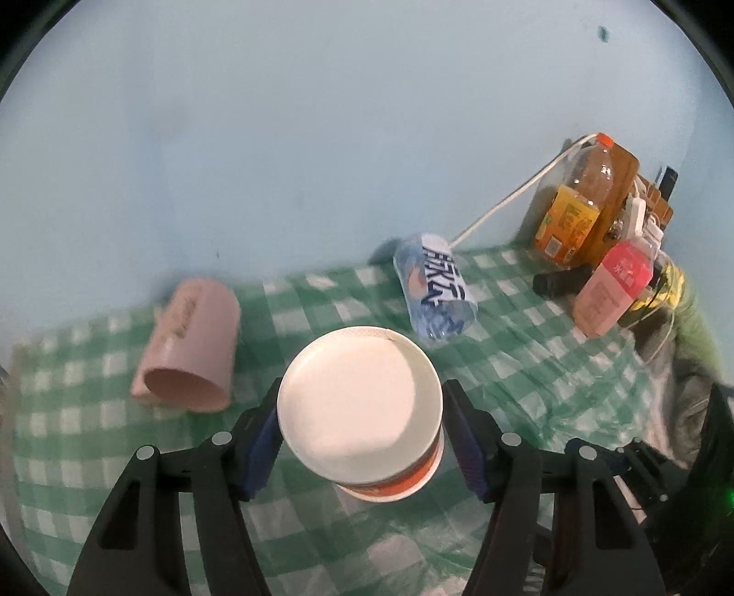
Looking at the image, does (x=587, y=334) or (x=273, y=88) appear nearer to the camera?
(x=273, y=88)

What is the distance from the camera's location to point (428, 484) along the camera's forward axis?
0.193 m

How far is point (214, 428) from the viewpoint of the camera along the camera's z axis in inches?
7.77

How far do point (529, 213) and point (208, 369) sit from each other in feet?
1.687

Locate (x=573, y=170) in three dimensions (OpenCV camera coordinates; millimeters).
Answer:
(374, -248, 358)

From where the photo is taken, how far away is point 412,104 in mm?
225

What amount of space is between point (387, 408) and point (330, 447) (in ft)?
0.077

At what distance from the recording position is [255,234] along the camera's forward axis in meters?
0.274

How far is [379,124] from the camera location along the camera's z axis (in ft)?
0.765

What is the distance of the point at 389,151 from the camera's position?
260 mm

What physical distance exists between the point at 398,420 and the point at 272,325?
0.218 meters

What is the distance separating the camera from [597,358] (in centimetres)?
30.3

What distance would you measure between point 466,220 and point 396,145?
173 millimetres

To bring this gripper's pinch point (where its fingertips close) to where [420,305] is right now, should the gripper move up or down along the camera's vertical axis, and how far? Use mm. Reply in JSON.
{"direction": "up", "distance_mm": 38}

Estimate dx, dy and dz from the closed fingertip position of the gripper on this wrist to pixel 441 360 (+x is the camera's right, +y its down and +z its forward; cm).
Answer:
(7.8, 1.9, 14.9)

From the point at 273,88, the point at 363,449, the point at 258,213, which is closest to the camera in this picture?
the point at 363,449

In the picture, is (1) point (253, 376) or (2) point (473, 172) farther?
(2) point (473, 172)

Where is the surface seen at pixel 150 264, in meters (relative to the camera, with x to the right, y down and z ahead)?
(-0.231, -0.047, 0.236)

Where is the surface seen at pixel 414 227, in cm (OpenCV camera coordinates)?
(6.3, -10.6, 35.2)

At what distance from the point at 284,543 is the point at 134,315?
0.291 m

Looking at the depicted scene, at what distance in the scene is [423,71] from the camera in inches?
7.81

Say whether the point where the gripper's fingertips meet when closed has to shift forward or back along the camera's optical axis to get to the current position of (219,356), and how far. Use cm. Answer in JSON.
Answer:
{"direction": "forward", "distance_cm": 5.9}

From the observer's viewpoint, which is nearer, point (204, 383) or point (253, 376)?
point (204, 383)

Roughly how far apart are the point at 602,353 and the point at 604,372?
38 millimetres

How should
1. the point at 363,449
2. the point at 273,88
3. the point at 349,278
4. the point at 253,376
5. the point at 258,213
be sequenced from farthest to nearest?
the point at 349,278 > the point at 258,213 > the point at 253,376 > the point at 273,88 > the point at 363,449

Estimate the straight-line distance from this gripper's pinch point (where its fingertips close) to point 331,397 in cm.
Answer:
3.7

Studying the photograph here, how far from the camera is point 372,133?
23.9cm
